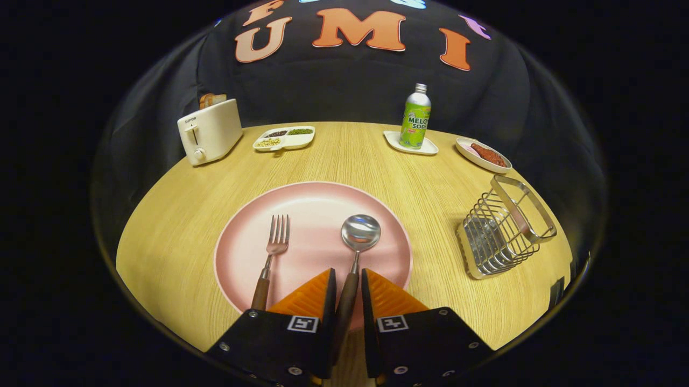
Query: Which one is more in the foreground, the fork seen at <272, 252> or the pink plate seen at <317, 202>?
Result: fork
Query: Which one is more in the foreground, the spoon seen at <357, 245> or point <231, 202>?
Result: spoon seen at <357, 245>
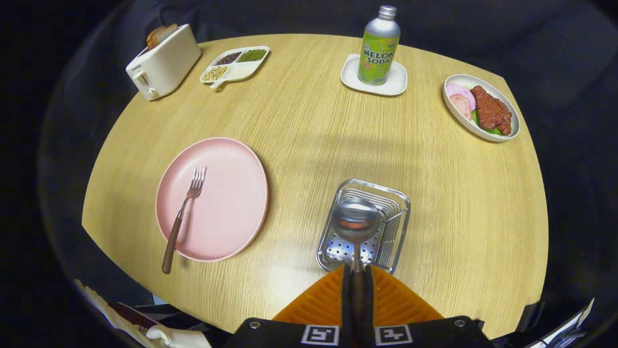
Query: Which one is more in the foreground, the divided snack tray seen at <234, 65> or the table seen at <327, 131>?
Result: table
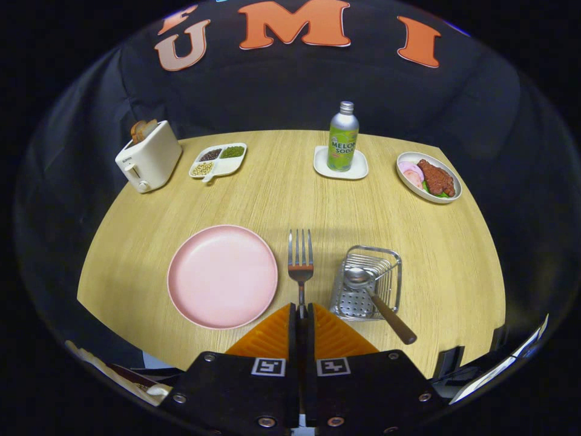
Query: Which one is more in the foreground, the pale wood-grain worktop seen at <273, 194> or point <391, 218>?
Result: point <391, 218>
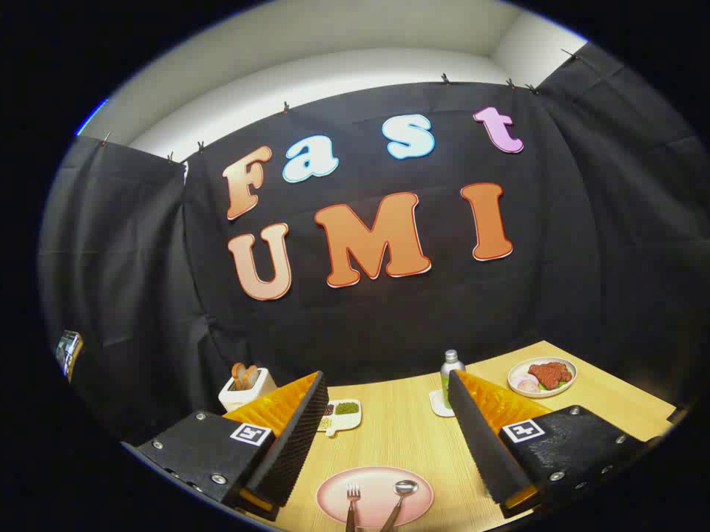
Query: Which one is more in the foreground, point <271, 134> or the light wooden table seen at <396, 435>?
Result: light wooden table seen at <396, 435>
